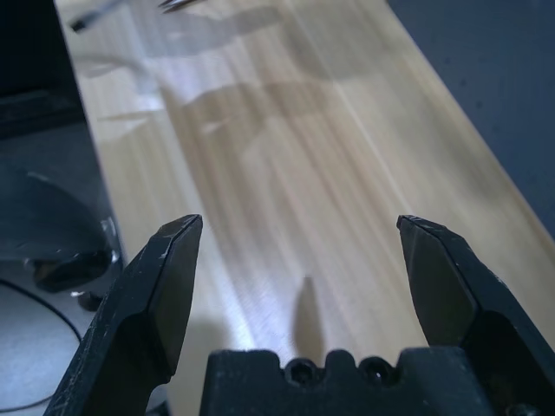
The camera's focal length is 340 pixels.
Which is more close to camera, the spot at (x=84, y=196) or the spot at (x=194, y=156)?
spot at (x=194, y=156)

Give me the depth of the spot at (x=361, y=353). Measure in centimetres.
20.0

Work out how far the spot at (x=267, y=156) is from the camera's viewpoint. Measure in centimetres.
24.5

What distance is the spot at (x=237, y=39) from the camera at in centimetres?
28.8

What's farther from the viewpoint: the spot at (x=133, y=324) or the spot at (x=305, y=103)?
spot at (x=305, y=103)

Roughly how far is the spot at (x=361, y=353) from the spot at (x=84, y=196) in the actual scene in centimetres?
81.0

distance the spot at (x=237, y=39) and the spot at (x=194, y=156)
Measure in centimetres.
12.0

